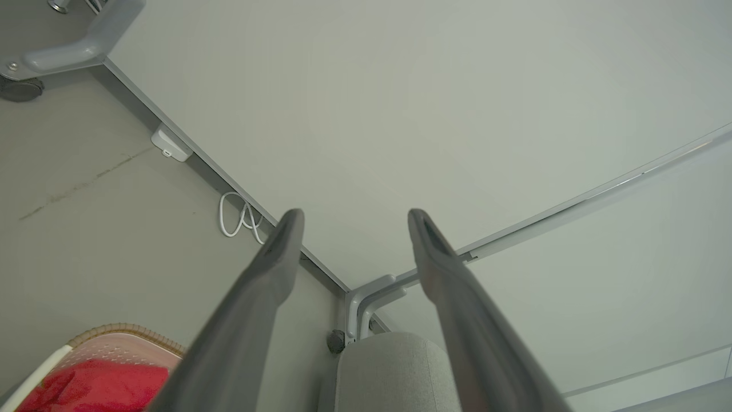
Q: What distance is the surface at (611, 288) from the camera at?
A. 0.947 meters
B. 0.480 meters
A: A
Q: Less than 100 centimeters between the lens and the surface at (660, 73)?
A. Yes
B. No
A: A
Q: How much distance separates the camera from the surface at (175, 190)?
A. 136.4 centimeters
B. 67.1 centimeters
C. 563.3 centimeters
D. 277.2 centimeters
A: B
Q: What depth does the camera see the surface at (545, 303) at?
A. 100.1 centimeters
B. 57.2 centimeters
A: A
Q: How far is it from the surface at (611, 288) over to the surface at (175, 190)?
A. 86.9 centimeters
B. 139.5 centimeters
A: B
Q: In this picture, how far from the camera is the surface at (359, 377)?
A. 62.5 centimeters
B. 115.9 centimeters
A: A
